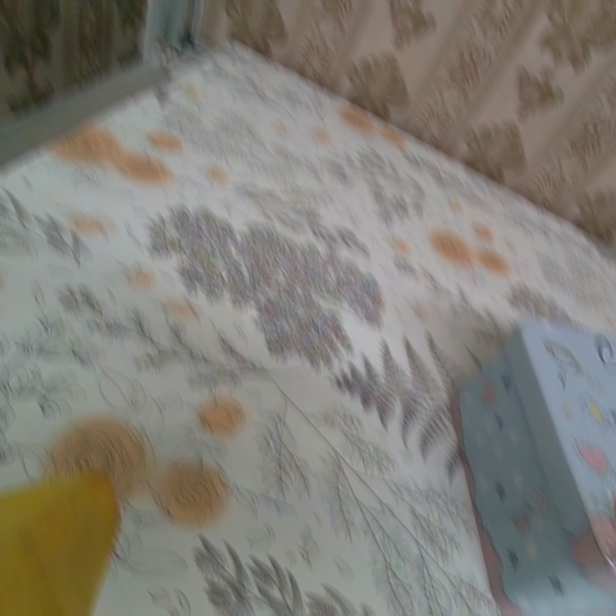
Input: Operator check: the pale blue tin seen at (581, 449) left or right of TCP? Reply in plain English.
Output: From what I can see, right.
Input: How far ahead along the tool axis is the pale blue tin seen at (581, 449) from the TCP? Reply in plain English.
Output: 9.9 cm ahead.
